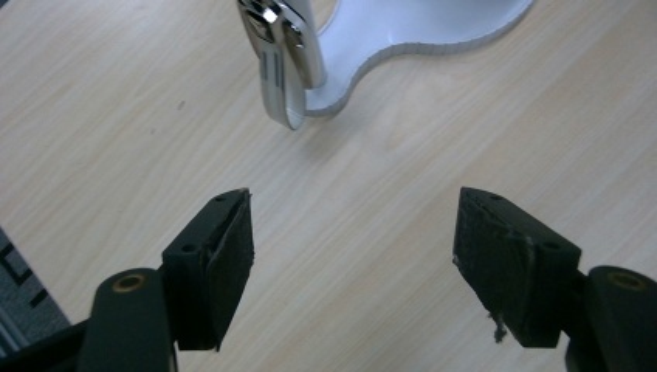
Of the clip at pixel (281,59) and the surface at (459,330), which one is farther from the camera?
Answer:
It would be the surface at (459,330).
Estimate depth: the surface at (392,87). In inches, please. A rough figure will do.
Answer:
Its depth is about 11 in.
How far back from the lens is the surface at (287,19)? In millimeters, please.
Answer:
Looks like 169 mm.
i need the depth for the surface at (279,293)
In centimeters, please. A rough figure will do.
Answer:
Approximately 26 cm.
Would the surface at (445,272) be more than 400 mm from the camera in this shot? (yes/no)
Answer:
no
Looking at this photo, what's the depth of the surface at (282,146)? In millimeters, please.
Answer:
Roughly 272 mm from the viewpoint.
